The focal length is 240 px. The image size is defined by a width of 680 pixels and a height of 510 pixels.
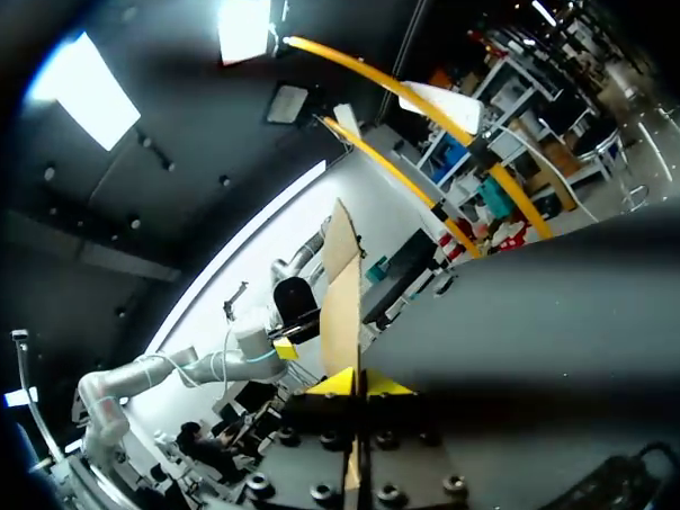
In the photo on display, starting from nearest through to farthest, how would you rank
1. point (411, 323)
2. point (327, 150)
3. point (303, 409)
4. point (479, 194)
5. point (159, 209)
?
point (303, 409)
point (411, 323)
point (159, 209)
point (479, 194)
point (327, 150)

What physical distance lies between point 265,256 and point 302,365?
161.3cm

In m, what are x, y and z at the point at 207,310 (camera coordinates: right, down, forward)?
(-2.006, 0.775, 3.086)

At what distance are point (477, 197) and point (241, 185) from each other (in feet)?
11.158

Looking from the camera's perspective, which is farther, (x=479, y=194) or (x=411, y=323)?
(x=479, y=194)

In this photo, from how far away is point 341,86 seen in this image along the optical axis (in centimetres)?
254.0

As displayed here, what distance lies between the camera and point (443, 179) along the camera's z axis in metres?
3.068

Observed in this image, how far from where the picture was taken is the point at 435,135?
104.84 inches

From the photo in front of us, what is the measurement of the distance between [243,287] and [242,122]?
189.8 cm

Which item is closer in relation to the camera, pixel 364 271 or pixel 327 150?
pixel 364 271

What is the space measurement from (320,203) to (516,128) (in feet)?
9.267

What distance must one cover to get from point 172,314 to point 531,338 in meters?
3.800

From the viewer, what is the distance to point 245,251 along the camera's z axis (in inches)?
130.35

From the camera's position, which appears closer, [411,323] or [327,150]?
[411,323]

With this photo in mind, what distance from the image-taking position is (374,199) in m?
3.600

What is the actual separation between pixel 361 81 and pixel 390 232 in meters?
2.306

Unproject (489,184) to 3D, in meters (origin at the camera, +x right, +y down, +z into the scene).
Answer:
(1.513, -0.776, 2.010)

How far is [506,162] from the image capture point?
204.4cm

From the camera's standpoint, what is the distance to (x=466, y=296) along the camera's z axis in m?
0.479

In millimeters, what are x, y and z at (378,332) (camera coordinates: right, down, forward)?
(413, 828, 2403)

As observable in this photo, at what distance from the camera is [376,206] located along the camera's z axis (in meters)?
3.574

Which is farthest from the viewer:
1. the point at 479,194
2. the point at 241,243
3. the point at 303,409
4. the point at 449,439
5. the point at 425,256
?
the point at 241,243

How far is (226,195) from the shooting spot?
3105 millimetres
